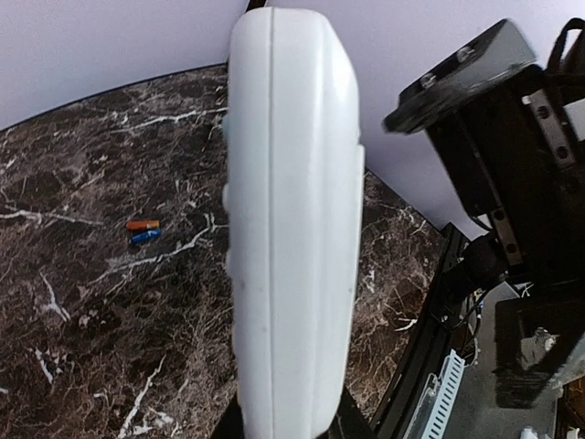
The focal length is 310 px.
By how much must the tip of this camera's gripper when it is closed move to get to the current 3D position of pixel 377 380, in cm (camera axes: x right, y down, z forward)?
(12.3, 16.1, 28.2)

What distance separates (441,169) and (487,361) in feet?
1.42

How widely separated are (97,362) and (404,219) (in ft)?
1.94

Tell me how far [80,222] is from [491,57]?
432mm

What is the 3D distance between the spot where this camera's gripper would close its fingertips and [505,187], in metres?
0.13

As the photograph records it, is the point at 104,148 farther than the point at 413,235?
No

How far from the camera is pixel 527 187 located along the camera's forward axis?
0.12 meters

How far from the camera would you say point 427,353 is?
0.43 metres

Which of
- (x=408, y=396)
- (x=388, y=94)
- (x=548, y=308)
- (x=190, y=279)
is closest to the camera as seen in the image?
(x=408, y=396)

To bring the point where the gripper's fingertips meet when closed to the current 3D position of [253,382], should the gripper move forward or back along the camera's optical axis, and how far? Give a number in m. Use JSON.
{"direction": "back", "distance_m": 0.045}

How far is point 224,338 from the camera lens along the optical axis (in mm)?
339

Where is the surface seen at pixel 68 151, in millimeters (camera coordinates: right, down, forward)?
(-339, -109, 402)

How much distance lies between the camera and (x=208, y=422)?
0.894 feet

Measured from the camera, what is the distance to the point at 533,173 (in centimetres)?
11.1

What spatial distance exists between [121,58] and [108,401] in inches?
23.74

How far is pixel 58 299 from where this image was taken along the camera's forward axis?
0.923 ft

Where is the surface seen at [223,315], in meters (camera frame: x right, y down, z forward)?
(-0.073, 0.112, 0.358)

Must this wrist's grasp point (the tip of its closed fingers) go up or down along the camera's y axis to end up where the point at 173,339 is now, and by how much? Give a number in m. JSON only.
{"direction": "down", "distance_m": 0.077}

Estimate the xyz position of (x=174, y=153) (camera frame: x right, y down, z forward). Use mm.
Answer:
(-183, -111, 488)

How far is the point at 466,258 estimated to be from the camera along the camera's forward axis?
1.551 ft

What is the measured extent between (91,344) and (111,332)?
27mm

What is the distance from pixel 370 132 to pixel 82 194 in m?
0.63

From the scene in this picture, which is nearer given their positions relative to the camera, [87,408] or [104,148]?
[87,408]

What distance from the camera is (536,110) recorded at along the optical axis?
0.328 ft

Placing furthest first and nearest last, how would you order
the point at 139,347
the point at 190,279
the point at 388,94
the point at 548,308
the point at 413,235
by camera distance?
the point at 388,94 → the point at 413,235 → the point at 190,279 → the point at 139,347 → the point at 548,308

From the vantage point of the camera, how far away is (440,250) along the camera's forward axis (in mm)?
615

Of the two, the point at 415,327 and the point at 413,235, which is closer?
the point at 415,327
